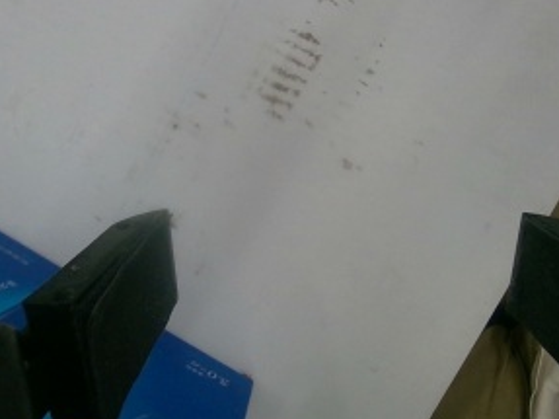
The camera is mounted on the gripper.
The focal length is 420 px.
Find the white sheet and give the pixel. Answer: (355, 115)
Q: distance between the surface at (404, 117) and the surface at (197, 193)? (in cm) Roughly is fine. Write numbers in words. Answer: seventeen centimetres
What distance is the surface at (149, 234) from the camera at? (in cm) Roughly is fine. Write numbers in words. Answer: nine centimetres
